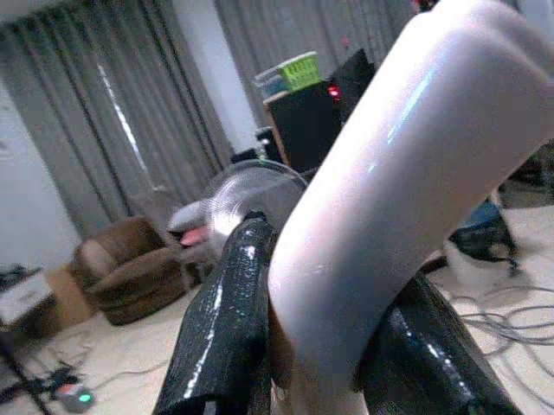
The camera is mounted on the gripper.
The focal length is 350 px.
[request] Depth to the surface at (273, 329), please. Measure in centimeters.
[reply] ~6.5 centimeters.
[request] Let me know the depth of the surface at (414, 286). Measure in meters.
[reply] ~0.065 meters.
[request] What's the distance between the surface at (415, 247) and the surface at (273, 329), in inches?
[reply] ~1.2 inches.
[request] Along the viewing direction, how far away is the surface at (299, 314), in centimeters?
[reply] ~6.3 centimeters.
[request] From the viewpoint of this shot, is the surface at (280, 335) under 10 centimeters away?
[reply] Yes.
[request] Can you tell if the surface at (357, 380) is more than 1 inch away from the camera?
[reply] Yes.
